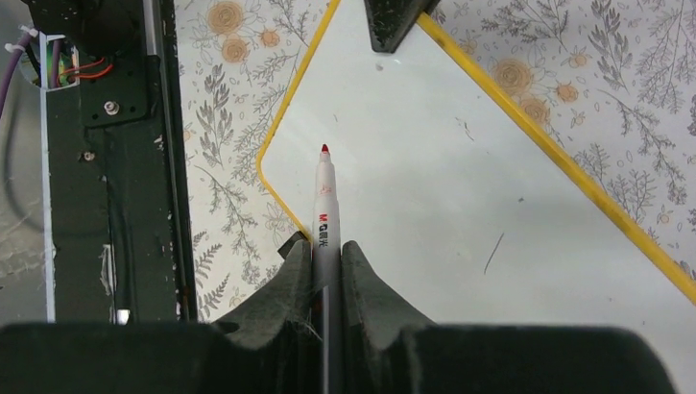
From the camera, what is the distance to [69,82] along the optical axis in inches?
16.78

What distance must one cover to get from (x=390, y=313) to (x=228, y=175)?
13.83 inches

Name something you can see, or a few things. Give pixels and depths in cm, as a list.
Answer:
- red-tipped marker (325, 204): 15.4 cm
- short dark stroke (493, 251): 26.8 cm
- whiteboard (456, 185): 26.5 cm

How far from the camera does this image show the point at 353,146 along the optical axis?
0.299m

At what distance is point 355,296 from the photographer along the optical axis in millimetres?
93

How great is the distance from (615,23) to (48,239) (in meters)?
0.610

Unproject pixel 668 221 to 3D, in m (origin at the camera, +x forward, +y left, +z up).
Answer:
(0.392, -0.295, -0.022)

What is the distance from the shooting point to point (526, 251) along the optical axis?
255 millimetres

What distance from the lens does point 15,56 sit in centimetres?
43.0

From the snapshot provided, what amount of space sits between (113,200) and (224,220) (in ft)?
0.377

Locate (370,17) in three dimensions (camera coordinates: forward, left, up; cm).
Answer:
(23.4, -1.2, 10.1)

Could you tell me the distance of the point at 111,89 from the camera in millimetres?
417

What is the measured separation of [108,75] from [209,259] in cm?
22.2

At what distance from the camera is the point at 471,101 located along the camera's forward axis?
0.236m

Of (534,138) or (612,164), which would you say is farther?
(612,164)

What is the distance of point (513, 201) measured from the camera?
9.70 inches

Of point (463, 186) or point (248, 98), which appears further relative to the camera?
point (248, 98)

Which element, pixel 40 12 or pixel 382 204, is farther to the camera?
pixel 40 12
